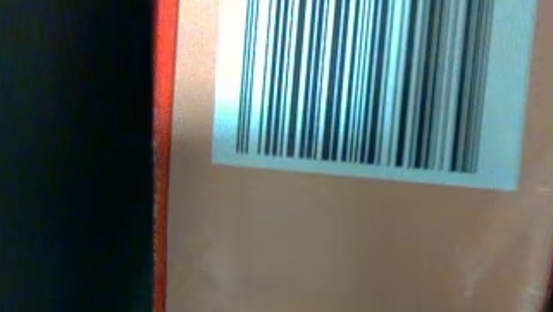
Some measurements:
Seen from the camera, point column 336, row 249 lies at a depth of 0.073 metres.
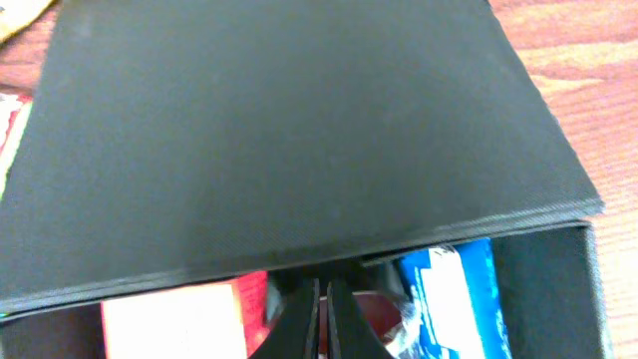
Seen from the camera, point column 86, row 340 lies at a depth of 0.132 metres.
